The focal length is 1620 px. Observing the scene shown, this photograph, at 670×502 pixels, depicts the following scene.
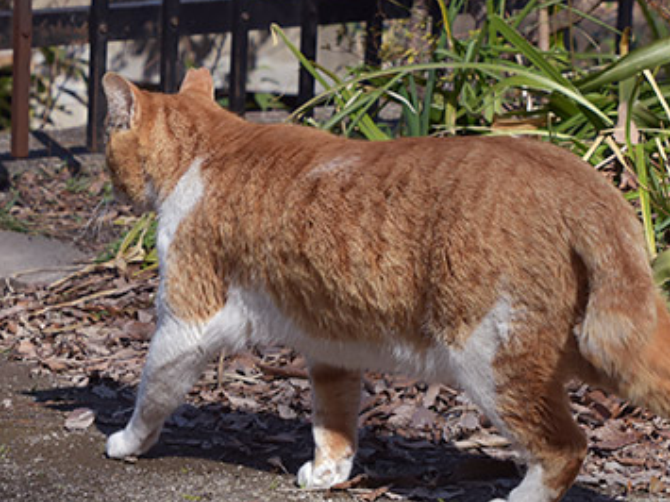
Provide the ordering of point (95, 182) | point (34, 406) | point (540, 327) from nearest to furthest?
point (540, 327) → point (34, 406) → point (95, 182)

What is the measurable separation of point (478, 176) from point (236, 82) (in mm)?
2838

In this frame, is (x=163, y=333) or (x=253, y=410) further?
(x=253, y=410)

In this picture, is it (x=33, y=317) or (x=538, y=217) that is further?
(x=33, y=317)

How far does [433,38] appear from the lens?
5133mm

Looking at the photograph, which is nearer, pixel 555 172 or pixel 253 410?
pixel 555 172

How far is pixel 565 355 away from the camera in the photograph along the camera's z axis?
285cm

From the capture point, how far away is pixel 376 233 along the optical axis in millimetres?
2918

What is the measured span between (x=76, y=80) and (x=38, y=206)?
2.81 meters

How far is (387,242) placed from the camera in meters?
2.90

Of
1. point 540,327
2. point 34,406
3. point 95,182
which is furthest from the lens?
point 95,182

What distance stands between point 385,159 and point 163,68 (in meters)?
2.60

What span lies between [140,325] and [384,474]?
107 centimetres

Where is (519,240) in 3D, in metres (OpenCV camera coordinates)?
(0.32, -0.02, 2.77)

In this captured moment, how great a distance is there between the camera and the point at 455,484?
129 inches

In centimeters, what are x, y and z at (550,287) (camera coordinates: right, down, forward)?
(37, 6, 277)

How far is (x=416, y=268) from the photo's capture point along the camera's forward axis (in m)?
2.87

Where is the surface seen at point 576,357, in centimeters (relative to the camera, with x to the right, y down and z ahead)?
(43, 19, 287)

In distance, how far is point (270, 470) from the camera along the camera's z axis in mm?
3337

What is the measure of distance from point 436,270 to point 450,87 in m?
1.85

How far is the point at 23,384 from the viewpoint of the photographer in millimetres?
3818

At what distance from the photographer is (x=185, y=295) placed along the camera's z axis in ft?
10.4

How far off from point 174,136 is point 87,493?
751 millimetres
